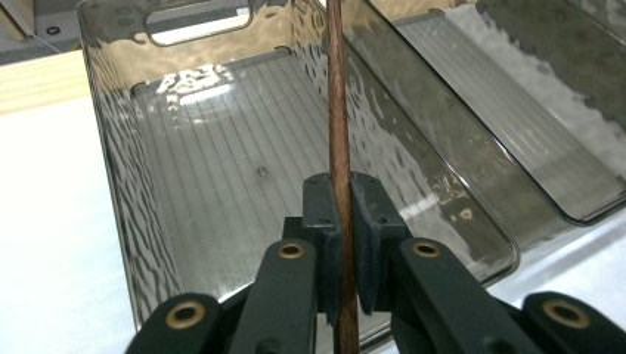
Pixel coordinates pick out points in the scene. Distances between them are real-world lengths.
<question>What's the distance between point 276,16 and point 303,65?</question>
<answer>Close to 4.8 cm.</answer>
<question>How far is point 365,89 from where the picture was taken?</question>
<answer>It's about 20.8 cm away.</answer>
<question>Which one is closer up, point 28,161 or point 276,16?</question>
<answer>That's point 28,161.</answer>
<question>So is point 145,158 further from the camera than 40 cm, would you say?</question>
<answer>No.</answer>
<question>the depth at point 65,260?</question>
<answer>19.7 cm or so.</answer>
<question>Distance, point 109,221 to point 145,158?</question>
<answer>approx 5.1 cm</answer>
